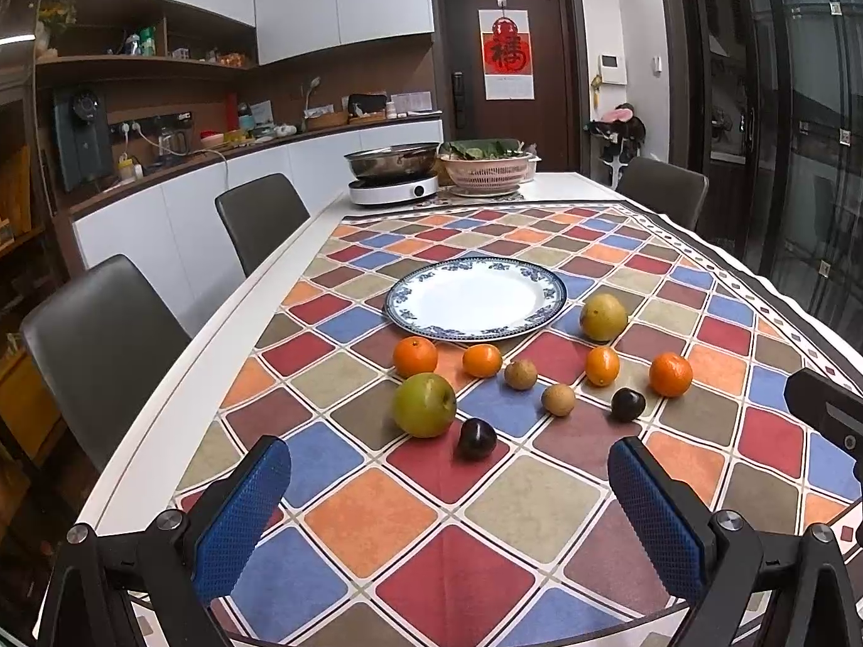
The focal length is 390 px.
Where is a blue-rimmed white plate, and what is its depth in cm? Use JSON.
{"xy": [469, 298], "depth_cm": 47.6}
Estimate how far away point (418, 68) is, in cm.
194.2
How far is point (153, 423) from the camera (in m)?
0.309
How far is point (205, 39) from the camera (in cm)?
132.6
